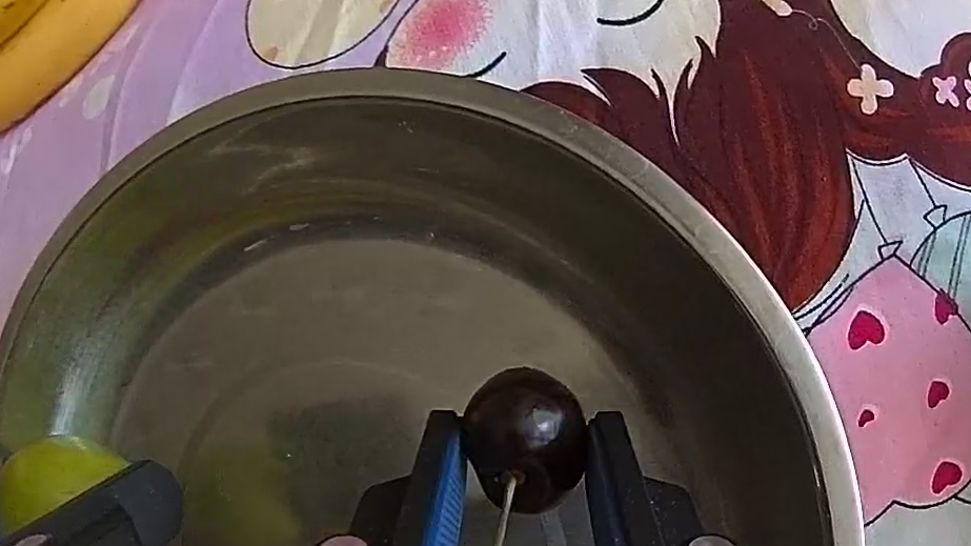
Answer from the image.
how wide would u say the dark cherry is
2.2cm.
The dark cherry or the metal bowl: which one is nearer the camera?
The dark cherry.
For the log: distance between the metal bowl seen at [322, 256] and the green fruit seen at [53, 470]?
9.1cm.
